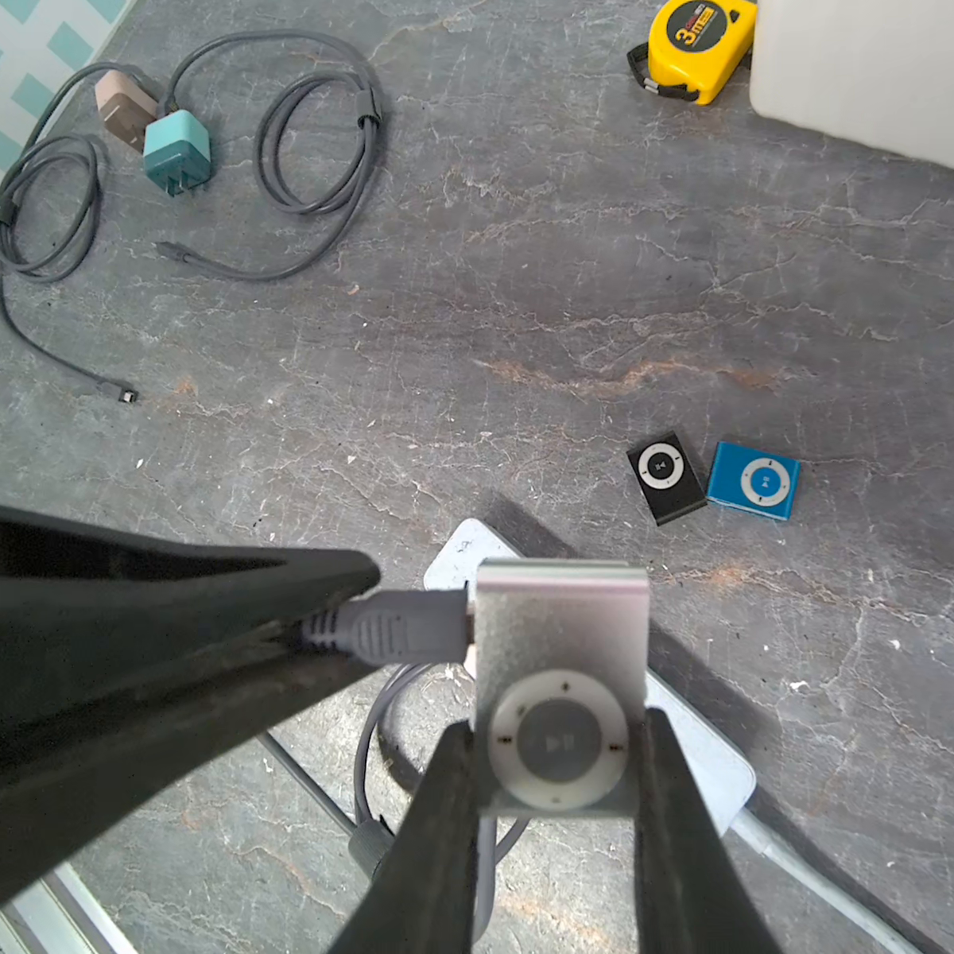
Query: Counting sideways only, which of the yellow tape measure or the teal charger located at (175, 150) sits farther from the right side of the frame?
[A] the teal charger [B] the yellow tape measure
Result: A
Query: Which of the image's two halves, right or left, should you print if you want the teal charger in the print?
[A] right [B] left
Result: B
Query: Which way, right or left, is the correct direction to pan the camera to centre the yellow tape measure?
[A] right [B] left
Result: A
